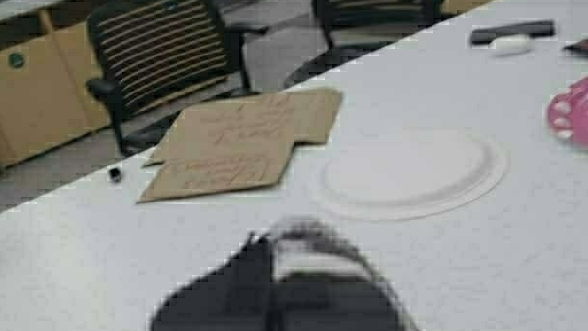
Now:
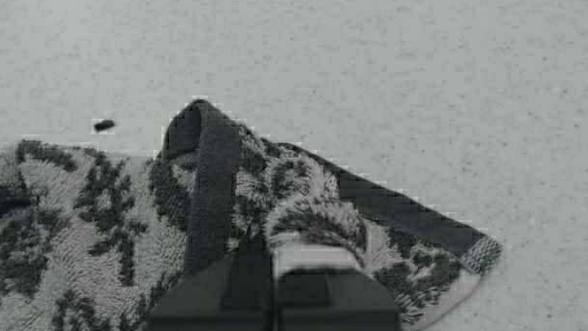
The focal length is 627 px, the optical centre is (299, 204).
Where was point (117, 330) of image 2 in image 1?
out of view
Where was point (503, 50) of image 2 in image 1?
out of view
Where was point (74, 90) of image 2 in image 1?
out of view
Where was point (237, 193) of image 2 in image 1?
out of view
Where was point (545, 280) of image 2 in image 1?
out of view
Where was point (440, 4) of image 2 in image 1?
out of view
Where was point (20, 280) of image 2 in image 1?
out of view
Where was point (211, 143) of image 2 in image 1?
out of view
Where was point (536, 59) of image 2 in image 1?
out of view
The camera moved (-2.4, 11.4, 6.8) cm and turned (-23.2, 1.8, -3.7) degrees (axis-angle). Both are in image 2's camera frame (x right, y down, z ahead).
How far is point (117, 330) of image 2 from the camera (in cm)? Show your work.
Match in image 1: out of view, so can't triangulate
Estimated depth ≈ 18.5 cm
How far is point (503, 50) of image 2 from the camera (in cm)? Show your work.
Match in image 1: out of view, so can't triangulate
Estimated depth ≈ 27.2 cm
